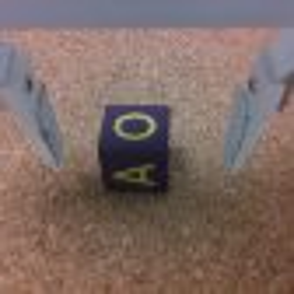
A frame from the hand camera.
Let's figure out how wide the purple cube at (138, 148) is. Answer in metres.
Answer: 0.029 m
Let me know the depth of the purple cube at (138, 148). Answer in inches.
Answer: 6.3 in
